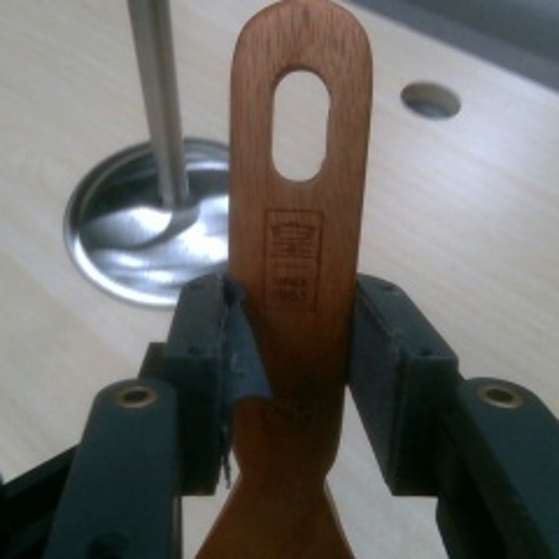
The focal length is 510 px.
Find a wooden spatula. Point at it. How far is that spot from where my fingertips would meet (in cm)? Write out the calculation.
Where the fingertips would meet: at (279, 308), depth ≈ 11.2 cm
Wooden spatula: at (292, 217), depth ≈ 9.1 cm
Ahead = object depth - fingertip depth = 9.1 - 11.2 = -2.1 cm
Right of the fingertips ≈ 0.1 cm
Down from the fingertips ≈ -1.8 cm
Distance = sqrt(ahead^2 + right^2 + down^2) = sqrt((-2.1)^2 + 0.1^2 + (-1.8)^2) = 2.8 cm
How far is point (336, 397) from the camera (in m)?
0.097
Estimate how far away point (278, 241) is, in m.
0.092
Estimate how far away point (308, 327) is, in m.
0.095
